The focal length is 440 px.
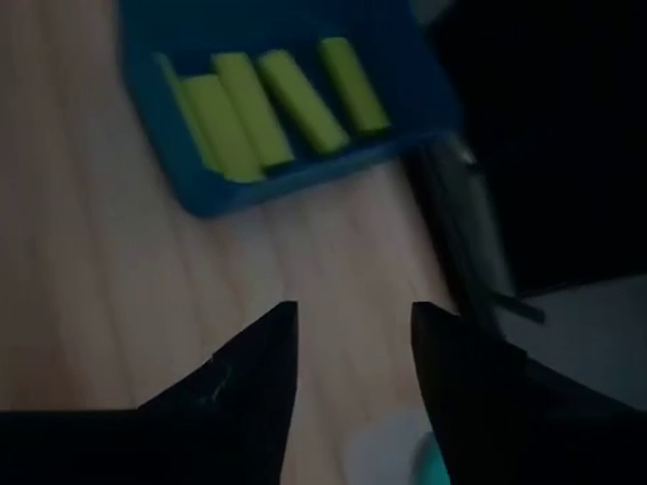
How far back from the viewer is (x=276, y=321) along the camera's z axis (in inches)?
3.57

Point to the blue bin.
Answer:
(270, 175)

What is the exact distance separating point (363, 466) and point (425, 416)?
0.186ft

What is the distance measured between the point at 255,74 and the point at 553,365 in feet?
5.778

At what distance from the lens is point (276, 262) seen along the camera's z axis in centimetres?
26.4

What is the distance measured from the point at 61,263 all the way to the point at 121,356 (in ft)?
0.174

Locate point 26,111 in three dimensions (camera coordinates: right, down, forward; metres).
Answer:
(-0.149, -0.066, 0.215)

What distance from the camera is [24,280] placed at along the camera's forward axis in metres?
0.195

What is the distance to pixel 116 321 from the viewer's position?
8.28 inches

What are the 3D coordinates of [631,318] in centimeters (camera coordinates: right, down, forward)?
(143.8, 35.6, 206.1)

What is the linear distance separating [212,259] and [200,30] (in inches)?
5.28

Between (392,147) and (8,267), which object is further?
(392,147)

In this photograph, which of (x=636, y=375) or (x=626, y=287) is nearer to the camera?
(x=636, y=375)

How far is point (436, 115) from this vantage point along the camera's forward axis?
290 mm

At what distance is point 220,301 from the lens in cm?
24.0

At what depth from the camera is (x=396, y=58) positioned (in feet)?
0.999

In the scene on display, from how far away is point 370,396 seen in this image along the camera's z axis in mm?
270

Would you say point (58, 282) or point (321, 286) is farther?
point (321, 286)
